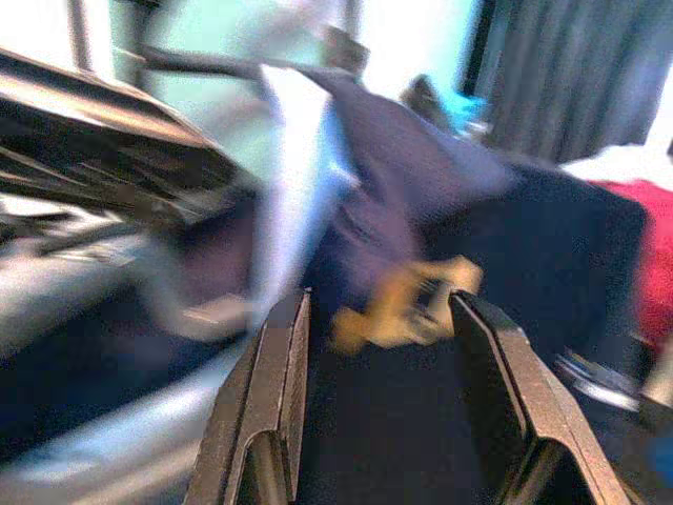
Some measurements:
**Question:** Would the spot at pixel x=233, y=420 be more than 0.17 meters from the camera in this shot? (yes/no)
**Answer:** No

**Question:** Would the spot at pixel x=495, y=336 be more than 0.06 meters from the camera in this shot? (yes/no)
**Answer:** Yes

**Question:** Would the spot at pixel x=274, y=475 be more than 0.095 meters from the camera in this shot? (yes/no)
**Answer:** No

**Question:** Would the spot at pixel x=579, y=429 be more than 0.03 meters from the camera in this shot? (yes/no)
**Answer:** Yes

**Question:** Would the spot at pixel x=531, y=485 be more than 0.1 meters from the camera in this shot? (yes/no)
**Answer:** No

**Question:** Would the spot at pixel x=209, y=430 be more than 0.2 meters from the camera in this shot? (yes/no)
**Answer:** No

